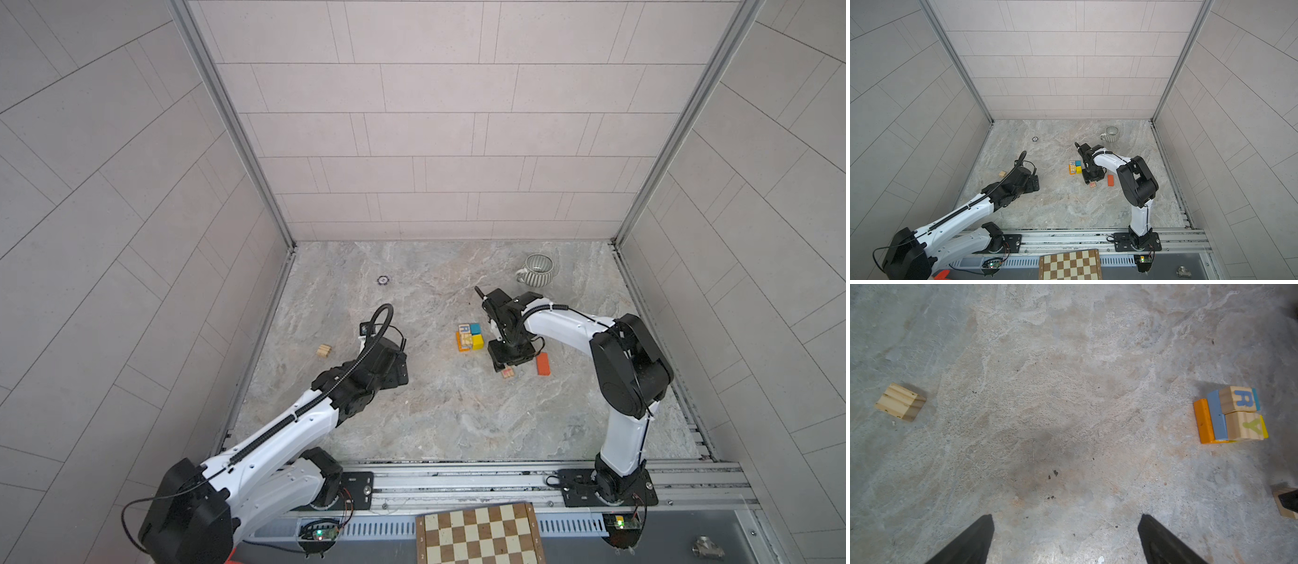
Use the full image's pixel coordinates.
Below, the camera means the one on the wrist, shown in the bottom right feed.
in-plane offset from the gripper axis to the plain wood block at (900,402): 17.6 cm left, 4.1 cm up.
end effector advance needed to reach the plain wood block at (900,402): 10.5 cm.
